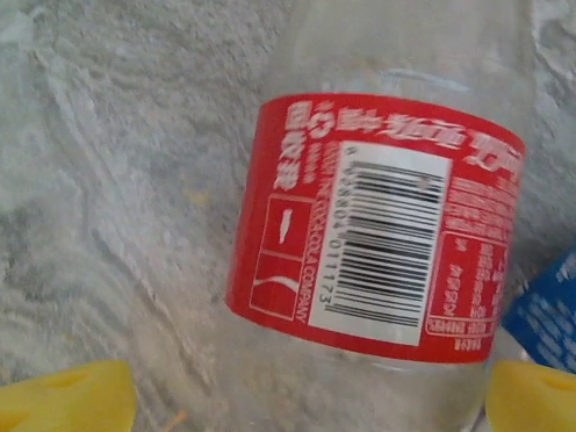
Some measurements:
Check whether the distance from the camera to the surface at <50, 263> is below 6cm. Write 1 for yes and 0 for no.
0
Between the surface at <23, 151> and the surface at <414, 206>, what's closest to the camera? Reply in plain English.
That would be the surface at <414, 206>.
If I'm looking through this camera, how far away is the surface at <496, 246>? No need to be exact. Reply in plain English.
Close to 9cm.
In this picture, how far from the camera is the surface at <386, 13>? No need to be exact. Reply in plain English.
Estimated at 14cm.
Can you measure the surface at <50, 263> to the surface at <187, 6>? No need to be exact. Reply in plain English.
Around 9cm, point to point.
How far does the surface at <534, 257> lie from the point of view of this shot? No need to be exact. Reply in plain English.
About 15cm from the camera.
